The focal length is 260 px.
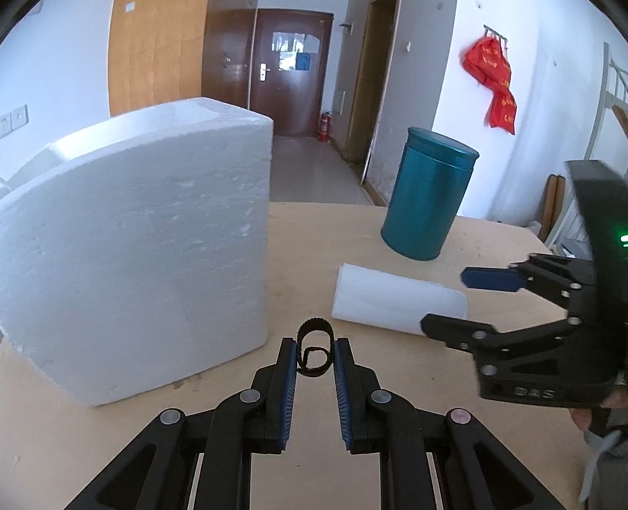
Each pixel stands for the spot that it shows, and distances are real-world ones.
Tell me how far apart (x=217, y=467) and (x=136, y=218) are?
0.085 meters

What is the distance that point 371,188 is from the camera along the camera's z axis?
7.074ft

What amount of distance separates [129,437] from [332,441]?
14.2 centimetres

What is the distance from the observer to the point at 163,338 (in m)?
0.120

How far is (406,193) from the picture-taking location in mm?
275

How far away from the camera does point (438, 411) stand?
15.5 centimetres

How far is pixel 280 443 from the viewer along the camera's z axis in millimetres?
60

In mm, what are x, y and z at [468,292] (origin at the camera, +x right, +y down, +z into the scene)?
(180, 40, 265)

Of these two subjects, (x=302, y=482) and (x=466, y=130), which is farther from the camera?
(x=466, y=130)

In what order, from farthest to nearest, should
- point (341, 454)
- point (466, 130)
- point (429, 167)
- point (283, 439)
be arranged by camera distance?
point (466, 130) → point (429, 167) → point (341, 454) → point (283, 439)

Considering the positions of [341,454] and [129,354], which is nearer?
[129,354]

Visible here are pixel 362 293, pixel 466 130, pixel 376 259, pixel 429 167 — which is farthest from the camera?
pixel 466 130

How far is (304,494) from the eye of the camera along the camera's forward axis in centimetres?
10.7

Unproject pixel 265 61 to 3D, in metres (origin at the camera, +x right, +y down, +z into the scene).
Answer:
(-0.645, -2.680, 2.827)

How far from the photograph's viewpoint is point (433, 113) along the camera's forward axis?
4.037ft

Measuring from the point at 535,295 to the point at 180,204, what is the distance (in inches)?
16.77

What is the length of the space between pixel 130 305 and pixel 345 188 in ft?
7.563

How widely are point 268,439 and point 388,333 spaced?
0.563ft

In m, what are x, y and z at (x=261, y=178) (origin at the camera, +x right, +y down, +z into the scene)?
(-0.021, -0.031, 0.102)

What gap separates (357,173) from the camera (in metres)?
2.579

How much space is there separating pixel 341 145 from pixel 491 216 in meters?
1.932

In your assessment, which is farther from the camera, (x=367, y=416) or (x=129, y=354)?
(x=129, y=354)

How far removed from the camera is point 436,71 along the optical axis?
1.113m
